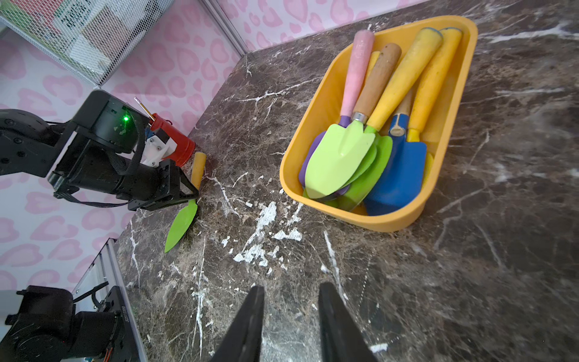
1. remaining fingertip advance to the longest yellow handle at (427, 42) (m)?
0.180 m
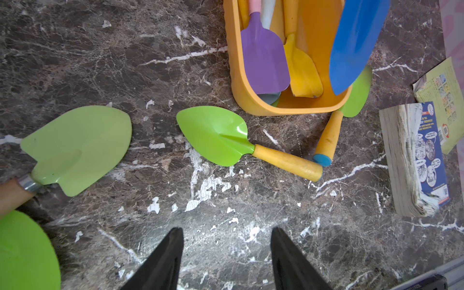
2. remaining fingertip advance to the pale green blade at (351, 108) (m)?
0.231 m
